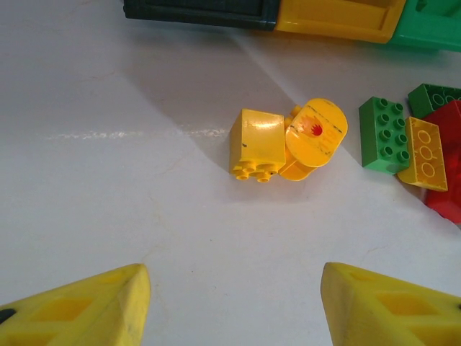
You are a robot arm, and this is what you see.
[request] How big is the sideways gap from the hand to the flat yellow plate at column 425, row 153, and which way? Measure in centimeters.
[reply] Close to 17 cm to the right.
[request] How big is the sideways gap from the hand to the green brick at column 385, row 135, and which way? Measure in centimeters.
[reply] Close to 13 cm to the right.
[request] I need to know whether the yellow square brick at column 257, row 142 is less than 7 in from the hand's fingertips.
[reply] Yes.
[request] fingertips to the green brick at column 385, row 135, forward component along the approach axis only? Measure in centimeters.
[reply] That'd be 16 cm.
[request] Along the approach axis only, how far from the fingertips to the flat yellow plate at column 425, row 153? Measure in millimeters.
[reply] About 161 mm along the axis.
